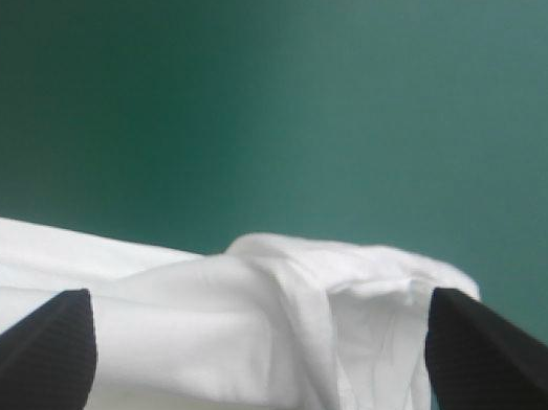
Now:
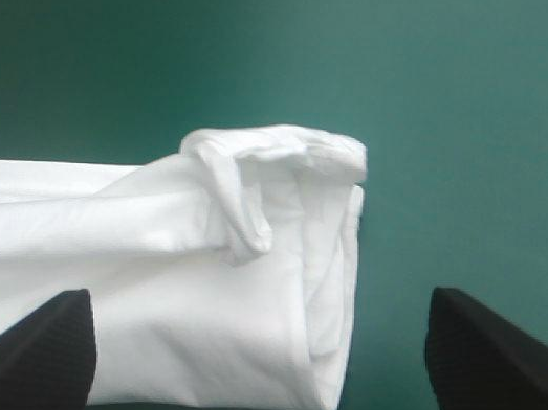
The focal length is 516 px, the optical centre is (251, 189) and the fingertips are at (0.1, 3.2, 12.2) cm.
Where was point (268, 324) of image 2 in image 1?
out of view
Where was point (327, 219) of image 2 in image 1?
[397, 359]
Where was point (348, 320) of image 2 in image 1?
out of view
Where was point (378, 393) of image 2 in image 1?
out of view
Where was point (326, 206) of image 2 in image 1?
[396, 342]
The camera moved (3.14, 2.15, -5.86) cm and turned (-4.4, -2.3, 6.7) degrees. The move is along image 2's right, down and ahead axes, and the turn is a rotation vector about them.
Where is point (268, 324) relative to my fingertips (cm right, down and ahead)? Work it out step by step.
Match in image 1: out of view, so can't triangulate
Estimated depth ≈ 22.7 cm
Right of the camera = (x - centre x) · depth / focal length = (268 - 251) · 22.7 / 516 = 0.7 cm
Down from the camera = (y - centre y) · depth / focal length = (324 - 189) · 22.7 / 516 = 5.9 cm
From the fingertips = (right, down, depth) - fingertips = (0.7, 5.9, 22.7) - (0.1, 3.2, 12.2) = (0.6, 2.7, 10.5) cm
If I closed now, would that point be between the fingertips? no
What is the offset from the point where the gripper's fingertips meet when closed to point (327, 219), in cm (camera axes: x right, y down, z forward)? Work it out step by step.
Match in image 1: (397, 359)
Lens distortion: small
Corrected for the turn = (397, 359) rotated by (4.4, 2.3, -6.7) degrees = (433, 299)
Disparity in x = 433 - 327 = 106 px
Pixels from centre = 433 - 251 = 182 px
Depth = (focal length · move right - pixels from centre · move ahead) / disparity = (516 · 3.14 - 182 · (-5.86)) / 106 = (1620.24 - (-1066.52)) / 106 = 2686.76 / 106 = 25.3 cm
Right of the camera = (x - centre x) · depth / focal length = (327 - 251) · 25.3 / 516 = 3.7 cm
Down from the camera = (y - centre y) · depth / focal length = (219 - 189) · 25.3 / 516 = 1.5 cm
From the fingertips = (right, down, depth) - fingertips = (3.7, 1.5, 25.3) - (0.1, 3.2, 12.2) = (3.6, -1.7, 13.1) cm
If I closed now, would that point be between the fingertips? no
